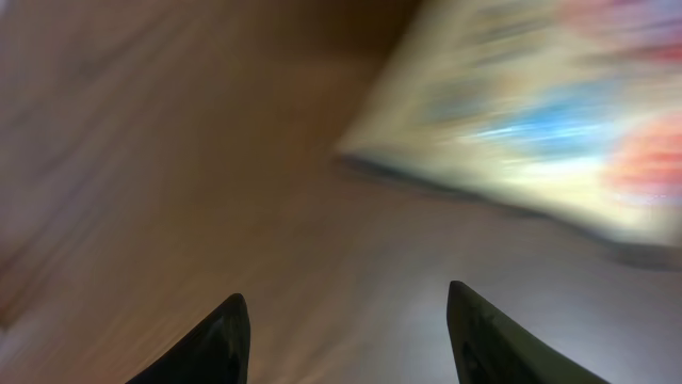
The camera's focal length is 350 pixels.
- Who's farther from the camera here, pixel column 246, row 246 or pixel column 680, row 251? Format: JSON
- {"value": "pixel column 246, row 246"}
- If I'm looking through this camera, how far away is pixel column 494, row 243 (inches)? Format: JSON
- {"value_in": 7.0}
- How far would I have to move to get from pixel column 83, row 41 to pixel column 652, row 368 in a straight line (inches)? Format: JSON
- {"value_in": 14.8}
